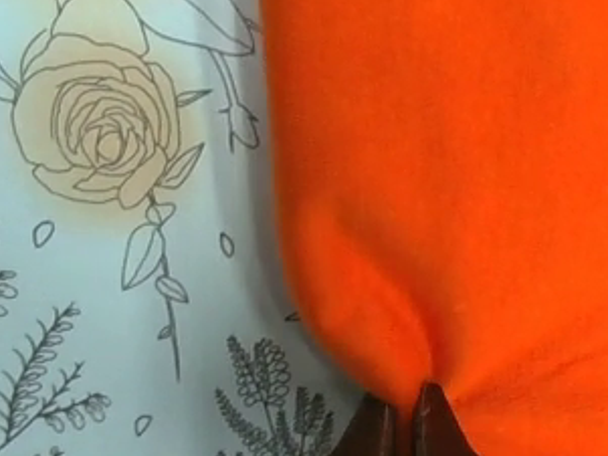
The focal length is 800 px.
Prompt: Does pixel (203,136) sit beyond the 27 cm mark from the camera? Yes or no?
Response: No.

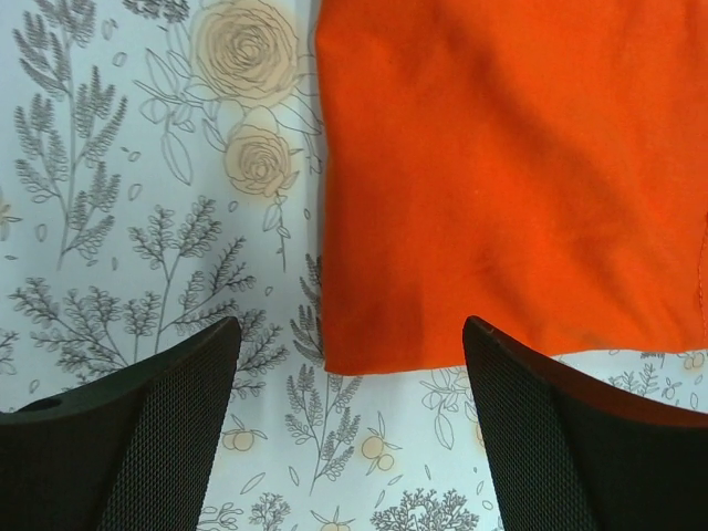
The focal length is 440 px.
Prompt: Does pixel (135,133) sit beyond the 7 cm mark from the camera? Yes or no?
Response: Yes.

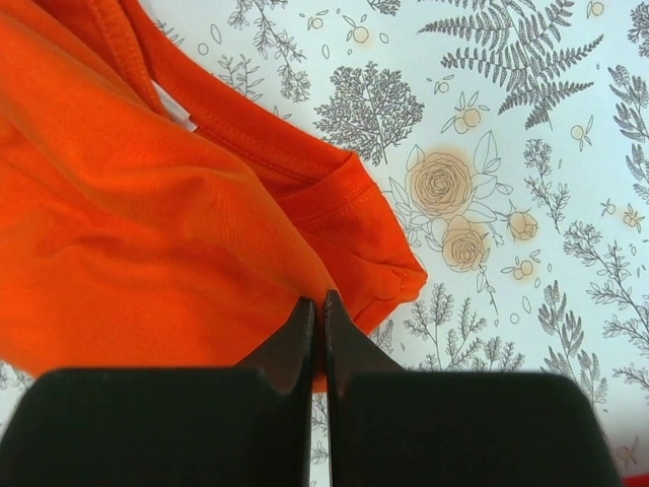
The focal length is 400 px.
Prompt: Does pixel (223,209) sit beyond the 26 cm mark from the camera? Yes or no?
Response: No.

